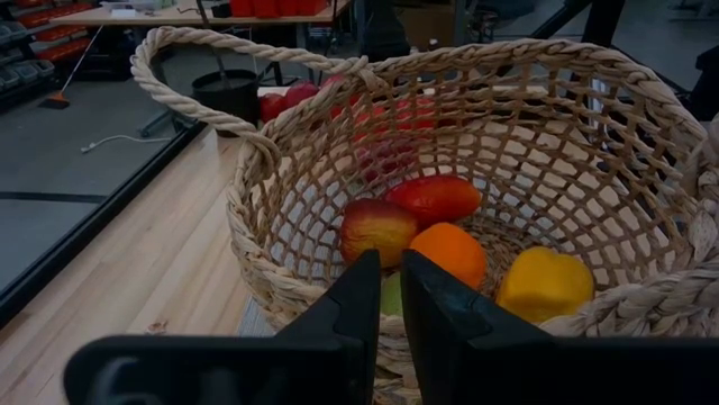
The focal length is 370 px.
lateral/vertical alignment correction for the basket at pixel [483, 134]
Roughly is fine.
right 103 mm, up 3 mm
